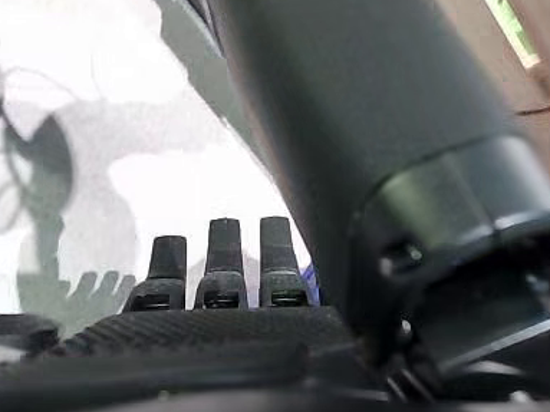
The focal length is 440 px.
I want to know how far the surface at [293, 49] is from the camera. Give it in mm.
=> 66
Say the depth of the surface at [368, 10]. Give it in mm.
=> 64
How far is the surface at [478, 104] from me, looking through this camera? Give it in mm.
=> 58
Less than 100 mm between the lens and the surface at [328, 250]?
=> yes
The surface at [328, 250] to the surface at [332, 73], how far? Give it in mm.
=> 25
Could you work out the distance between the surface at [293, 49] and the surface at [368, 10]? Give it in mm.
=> 12
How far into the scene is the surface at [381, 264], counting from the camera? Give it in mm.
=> 55
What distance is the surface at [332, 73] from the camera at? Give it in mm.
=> 62
